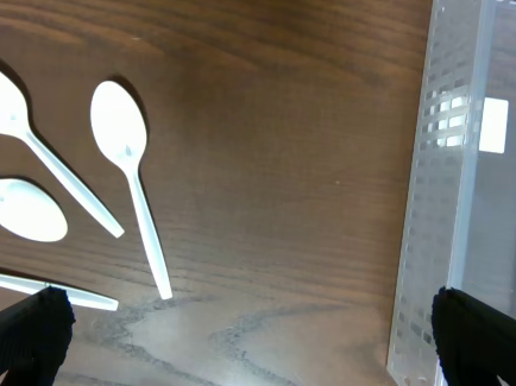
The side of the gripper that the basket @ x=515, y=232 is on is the right.
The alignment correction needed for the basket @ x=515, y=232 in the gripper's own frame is 22.9 centimeters to the right and 11.6 centimeters down.
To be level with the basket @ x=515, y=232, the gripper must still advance 20.1 centimeters.
